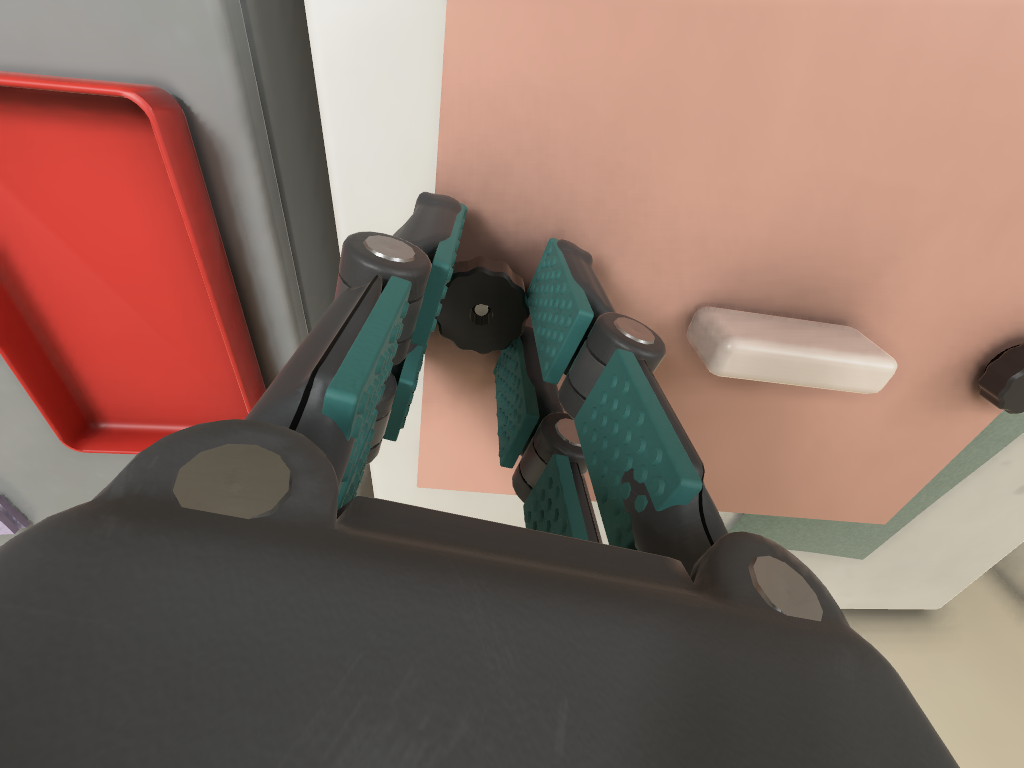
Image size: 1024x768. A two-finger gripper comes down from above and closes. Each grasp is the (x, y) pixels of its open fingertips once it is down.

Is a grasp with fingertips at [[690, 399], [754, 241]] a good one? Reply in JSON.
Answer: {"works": true}

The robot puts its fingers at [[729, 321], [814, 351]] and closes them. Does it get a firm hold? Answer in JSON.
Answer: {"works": false, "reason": "too_narrow"}

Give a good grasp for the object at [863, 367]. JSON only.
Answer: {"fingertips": [[754, 387], [757, 268]]}

